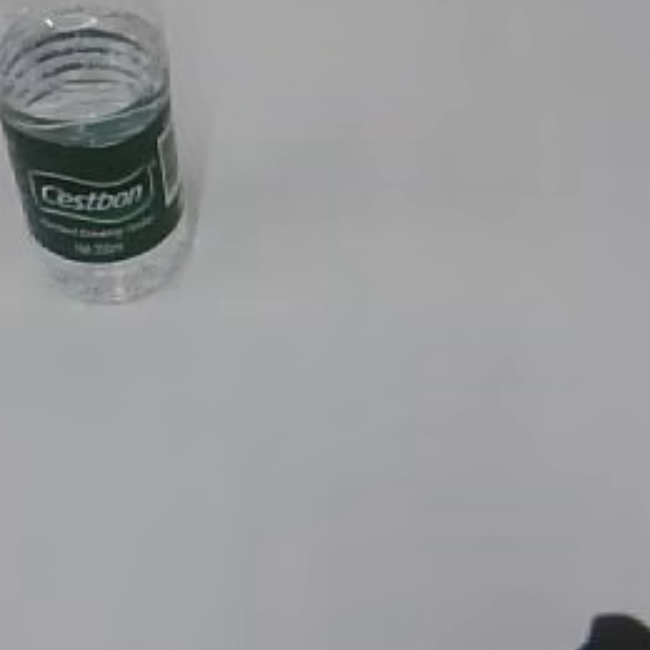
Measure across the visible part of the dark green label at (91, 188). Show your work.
Actual size ≈ 5.3 cm
Opposite edges: (23, 197), (177, 178)
Size in pixels = sqrt((177 - 23)^2 + (197 - 178)^2) = 155 px
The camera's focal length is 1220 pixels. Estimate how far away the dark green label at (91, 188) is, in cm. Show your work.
Depth = focal length * actual size / size in pixels = 1220 * 5.3 / 155 = 41.7 cm
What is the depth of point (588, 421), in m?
0.413
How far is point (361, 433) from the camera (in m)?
0.414
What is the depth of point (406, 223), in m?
0.475
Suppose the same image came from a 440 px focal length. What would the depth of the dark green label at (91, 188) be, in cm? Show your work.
Depth = focal length * actual size / size in pixels = 440 * 5.3 / 155 = 15.0 cm
